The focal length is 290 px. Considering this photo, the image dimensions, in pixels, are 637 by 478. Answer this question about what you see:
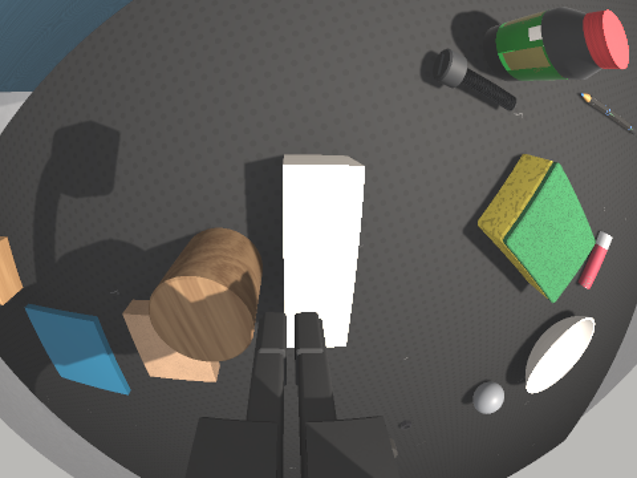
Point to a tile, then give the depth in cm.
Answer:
(77, 348), 20.2 cm

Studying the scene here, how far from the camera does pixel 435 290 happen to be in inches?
8.52

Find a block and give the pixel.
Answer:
[321, 239]

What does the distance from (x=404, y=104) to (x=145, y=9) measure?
6.91 inches

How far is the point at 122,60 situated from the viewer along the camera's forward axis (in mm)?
128

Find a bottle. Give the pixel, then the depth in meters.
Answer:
(546, 51), 0.098 meters

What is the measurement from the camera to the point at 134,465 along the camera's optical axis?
327mm

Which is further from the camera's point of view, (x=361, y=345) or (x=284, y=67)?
(x=361, y=345)

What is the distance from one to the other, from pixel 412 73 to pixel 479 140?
0.218 feet

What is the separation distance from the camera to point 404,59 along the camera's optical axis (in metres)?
0.149

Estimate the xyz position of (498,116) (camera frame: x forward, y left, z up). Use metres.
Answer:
(0.166, -0.129, 0.086)

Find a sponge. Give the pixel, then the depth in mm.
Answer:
(539, 225), 159 mm

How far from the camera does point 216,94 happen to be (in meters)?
0.147

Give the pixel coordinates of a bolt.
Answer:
[454,71]

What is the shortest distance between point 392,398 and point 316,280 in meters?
0.205

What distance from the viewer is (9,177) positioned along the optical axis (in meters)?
0.139

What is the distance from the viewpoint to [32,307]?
0.183 metres

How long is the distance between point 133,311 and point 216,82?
0.555ft

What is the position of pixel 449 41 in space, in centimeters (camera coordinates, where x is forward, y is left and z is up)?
(14.5, -8.7, 12.7)

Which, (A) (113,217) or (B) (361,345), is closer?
(A) (113,217)

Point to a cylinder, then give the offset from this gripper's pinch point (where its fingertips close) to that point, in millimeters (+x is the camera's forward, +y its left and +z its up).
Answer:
[210, 296], offset (19, 39, 8)

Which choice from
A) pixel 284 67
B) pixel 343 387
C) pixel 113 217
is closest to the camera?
pixel 284 67

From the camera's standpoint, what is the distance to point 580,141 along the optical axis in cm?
17.8
